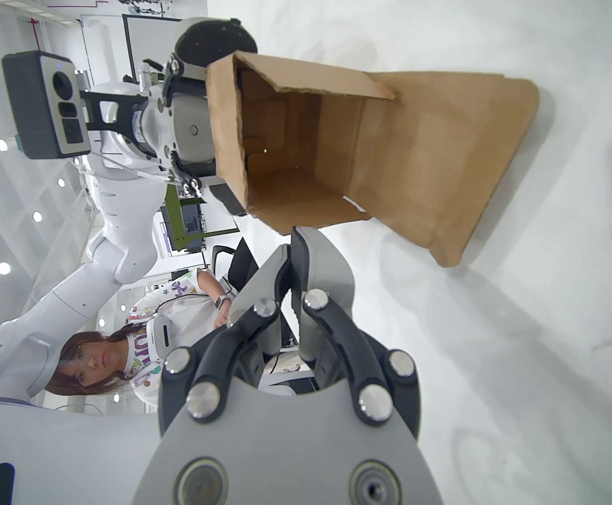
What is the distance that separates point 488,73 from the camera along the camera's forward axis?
0.266 ft

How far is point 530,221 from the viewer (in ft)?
0.264

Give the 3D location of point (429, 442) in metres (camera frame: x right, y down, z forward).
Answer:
(0.095, 0.143, 0.149)

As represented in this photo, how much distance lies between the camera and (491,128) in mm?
86

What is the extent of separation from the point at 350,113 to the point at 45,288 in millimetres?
6675

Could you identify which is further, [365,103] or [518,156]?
[365,103]

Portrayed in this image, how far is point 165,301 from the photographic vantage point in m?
0.869

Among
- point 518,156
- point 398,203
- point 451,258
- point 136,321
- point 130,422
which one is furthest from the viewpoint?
point 136,321

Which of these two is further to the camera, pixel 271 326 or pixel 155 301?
pixel 155 301

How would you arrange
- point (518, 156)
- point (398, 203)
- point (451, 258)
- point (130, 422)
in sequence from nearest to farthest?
point (518, 156)
point (451, 258)
point (398, 203)
point (130, 422)

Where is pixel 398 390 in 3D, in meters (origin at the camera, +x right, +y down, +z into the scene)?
(0.029, 0.042, 0.062)

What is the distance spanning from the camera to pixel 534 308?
8.4cm

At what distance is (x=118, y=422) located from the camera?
34.2 centimetres

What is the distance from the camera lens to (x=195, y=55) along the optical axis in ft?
0.484

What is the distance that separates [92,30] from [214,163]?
7.135 m

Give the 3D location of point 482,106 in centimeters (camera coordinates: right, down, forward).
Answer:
(7.6, -5.6, 8.7)

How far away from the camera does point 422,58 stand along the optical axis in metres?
0.103

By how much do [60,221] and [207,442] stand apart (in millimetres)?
7274

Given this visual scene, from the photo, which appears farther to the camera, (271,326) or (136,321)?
(136,321)

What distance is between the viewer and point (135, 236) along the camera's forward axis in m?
0.425

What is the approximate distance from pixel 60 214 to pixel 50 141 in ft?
23.435

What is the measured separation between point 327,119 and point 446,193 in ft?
0.342

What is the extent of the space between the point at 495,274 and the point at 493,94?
7.5cm
